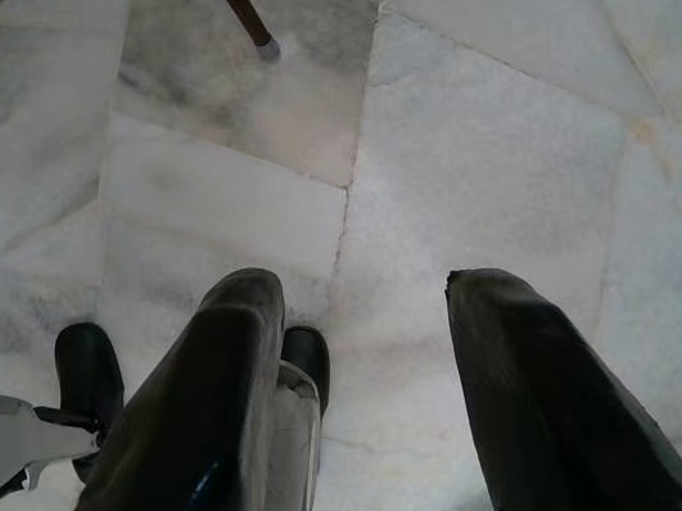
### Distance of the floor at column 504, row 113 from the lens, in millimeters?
I'd say 633mm.

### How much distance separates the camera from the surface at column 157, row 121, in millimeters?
The depth is 644mm.

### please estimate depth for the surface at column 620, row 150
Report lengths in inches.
Estimated at 24.8in.

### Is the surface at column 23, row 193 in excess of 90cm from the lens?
No

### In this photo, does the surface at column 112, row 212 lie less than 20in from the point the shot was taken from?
No

